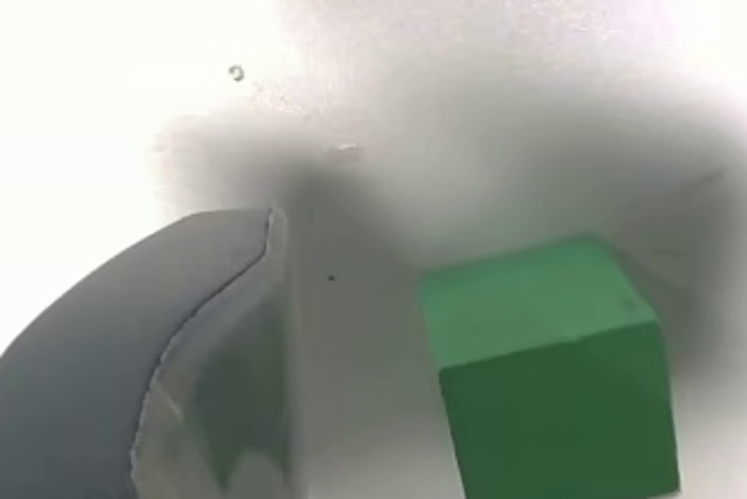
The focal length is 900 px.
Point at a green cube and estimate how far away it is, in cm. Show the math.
Position in the image: (545, 343)
Endpoints: (447, 407), (666, 356)
Apparent size = √((666 - 447)² + (407 - 356)²) = 225 px
Actual size ≈ 3.9 cm
Distance from the camera = focal length × actual size / apparent size = 900 × 3.9 / 225 = 15.6 cm
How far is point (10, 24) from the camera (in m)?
0.175
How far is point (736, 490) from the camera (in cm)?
21.8
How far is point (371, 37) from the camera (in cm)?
17.4
